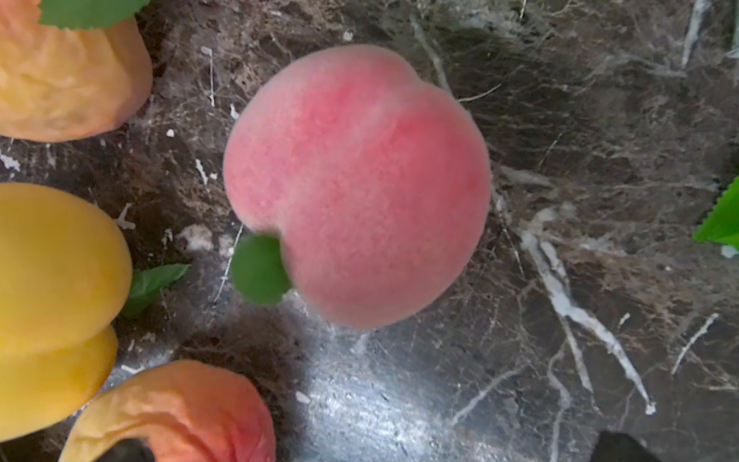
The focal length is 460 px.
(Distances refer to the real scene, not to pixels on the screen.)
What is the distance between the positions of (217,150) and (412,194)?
11.1 cm

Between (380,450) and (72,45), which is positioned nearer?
(72,45)

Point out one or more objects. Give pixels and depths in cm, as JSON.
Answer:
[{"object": "lone peach", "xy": [355, 187], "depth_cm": 11.8}]

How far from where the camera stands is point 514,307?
18.9cm

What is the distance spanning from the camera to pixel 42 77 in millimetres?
149

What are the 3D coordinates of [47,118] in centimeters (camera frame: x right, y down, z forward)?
(-11.2, -3.7, 15.9)

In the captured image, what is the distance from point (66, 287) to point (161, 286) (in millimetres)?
44

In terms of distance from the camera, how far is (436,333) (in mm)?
193

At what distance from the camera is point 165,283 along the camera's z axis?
19.4cm

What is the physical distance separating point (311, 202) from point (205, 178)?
97 millimetres

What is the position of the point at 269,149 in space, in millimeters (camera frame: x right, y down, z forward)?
(-27, -21, 124)

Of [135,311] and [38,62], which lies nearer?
[38,62]

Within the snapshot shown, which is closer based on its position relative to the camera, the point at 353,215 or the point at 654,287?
the point at 353,215

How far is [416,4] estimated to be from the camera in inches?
7.22

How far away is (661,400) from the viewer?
0.610ft

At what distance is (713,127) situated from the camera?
176mm

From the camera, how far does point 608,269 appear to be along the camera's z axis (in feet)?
0.604

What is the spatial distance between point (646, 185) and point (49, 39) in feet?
0.717
